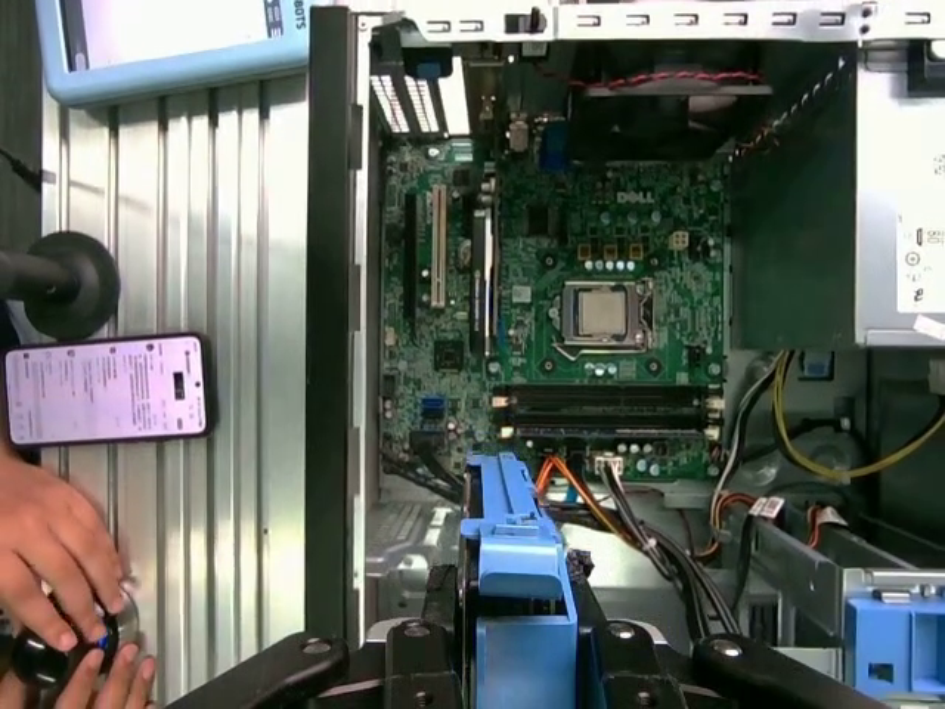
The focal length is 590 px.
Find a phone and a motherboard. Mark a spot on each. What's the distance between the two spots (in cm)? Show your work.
Phone: pixel (129, 387), depth: about 43.7 cm
Motherboard: pixel (552, 306), depth: about 41.8 cm
Difference across the image: about 32.1 cm
Depth difference = 43.7 - 41.8 = 1.9 cm
Total distance = sqrt(difference across the image^2 + depth difference^2) = sqrt(32.1^2 + 1.9^2) = 32.2 cm
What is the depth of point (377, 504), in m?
0.42
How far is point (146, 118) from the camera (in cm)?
44.9
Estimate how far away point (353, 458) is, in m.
0.27
